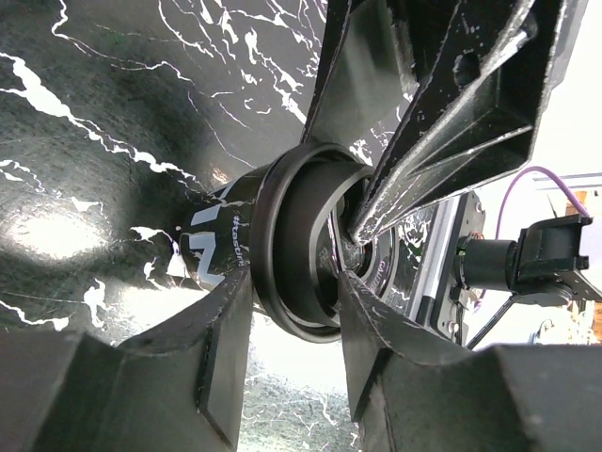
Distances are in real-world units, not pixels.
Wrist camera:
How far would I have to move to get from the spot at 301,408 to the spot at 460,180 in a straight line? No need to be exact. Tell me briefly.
Best guess: 217 millimeters.
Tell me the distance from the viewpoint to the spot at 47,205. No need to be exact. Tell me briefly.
170 millimeters.
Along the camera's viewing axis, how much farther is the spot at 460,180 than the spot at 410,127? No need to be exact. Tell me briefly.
Something like 30 millimeters.
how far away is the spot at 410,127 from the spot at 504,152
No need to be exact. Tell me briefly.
It comes to 54 millimeters.
